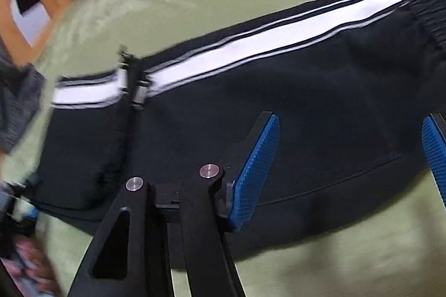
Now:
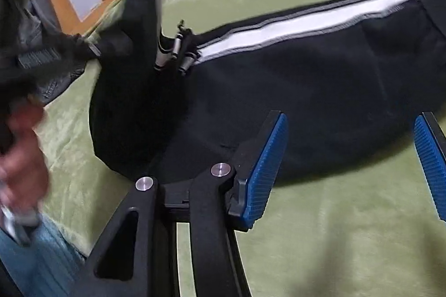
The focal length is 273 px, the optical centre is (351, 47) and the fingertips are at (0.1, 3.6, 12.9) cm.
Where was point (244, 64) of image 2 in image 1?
[208, 92]
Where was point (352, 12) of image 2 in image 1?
[329, 21]
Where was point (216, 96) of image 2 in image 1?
[180, 133]
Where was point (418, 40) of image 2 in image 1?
[412, 56]
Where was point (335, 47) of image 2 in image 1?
[314, 65]
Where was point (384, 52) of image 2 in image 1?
[372, 70]
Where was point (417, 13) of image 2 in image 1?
[408, 23]
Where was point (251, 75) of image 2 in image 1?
[217, 104]
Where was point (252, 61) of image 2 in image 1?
[216, 88]
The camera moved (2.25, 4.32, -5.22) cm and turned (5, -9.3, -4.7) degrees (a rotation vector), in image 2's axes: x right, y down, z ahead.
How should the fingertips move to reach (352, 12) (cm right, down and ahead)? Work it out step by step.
Same point in image 1: (329, 21)
Lens distortion: small
Without the rotation = (329, 21) rotated by (-5, 9.3, 4.7) degrees = (375, 45)
Disparity in y = 45 − 12 = 33 px
Pixels from centre = 45 − 47 = -2 px
Depth = (focal length × move down − pixels from centre × move ahead) ÷ disparity = (273 × 4.32 − (-2) × (-5.22)) ÷ 33 = (1179.36 − 10.44) ÷ 33 = 1168.92 ÷ 33 = 35.4 cm
Right of the camera = (x − centre x) × depth ÷ focal length = (352 − 351) × 35.4 ÷ 273 = 0.1 cm
Down from the camera = (y − centre y) × depth ÷ focal length = (12 − 47) × 35.4 ÷ 273 = -4.5 cm
From the fingertips = (right, down, depth) − fingertips = (0.1, -4.5, 35.4) − (0.1, 3.6, 12.9) = (0.0, -8.1, 22.5) cm
Is that point where the fingertips would close? no
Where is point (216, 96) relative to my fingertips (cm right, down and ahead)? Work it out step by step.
Same point in image 1: (180, 133)
Lens distortion: too large to triangulate
Estimated depth ≈ 27.9 cm
Right of the camera ≈ -15.3 cm
Down from the camera ≈ 5.6 cm
From the fingertips = (right, down, depth) − fingertips = (-15.3, 5.6, 27.9) − (0.1, 3.6, 12.9) = (-15.4, 2.0, 15.0) cm
Is that point where the fingertips would close? no
